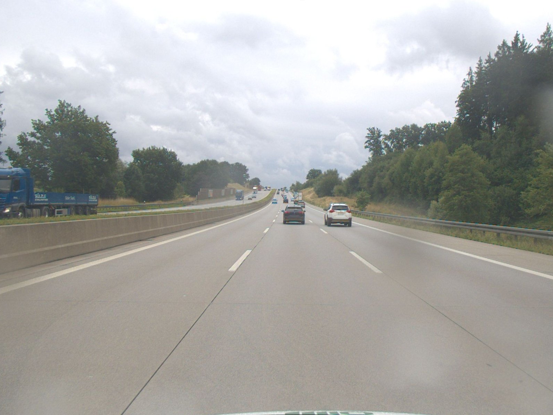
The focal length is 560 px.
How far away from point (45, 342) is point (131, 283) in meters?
4.52

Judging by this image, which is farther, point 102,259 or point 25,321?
point 102,259

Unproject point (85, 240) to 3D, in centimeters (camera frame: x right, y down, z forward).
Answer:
(-588, 95, 1745)

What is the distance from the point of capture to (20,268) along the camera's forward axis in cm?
1318

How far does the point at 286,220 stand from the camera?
42425mm

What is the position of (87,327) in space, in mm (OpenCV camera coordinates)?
(-2353, 1427, 7095)

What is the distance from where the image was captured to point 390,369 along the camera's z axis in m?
5.31

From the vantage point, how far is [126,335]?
6641 mm

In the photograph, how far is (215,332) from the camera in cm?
691

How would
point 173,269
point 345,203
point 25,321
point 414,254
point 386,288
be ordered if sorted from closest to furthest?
point 25,321 → point 386,288 → point 173,269 → point 414,254 → point 345,203

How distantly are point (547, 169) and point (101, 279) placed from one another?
2085 inches

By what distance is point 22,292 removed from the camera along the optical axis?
387 inches

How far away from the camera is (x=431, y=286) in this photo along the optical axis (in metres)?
10.8

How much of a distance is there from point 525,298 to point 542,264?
6.65m

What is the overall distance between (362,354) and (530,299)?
5.02 m

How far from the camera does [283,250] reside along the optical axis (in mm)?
18994

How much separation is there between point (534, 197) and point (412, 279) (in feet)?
161

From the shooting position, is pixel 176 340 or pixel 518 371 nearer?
pixel 518 371

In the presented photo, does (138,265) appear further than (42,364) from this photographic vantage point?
Yes

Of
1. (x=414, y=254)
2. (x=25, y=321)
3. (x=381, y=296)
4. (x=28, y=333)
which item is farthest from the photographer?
(x=414, y=254)

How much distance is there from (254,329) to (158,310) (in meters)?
1.90

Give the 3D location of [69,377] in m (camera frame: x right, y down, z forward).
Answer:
(-1.81, 1.43, 4.99)

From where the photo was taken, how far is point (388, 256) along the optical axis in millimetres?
17123
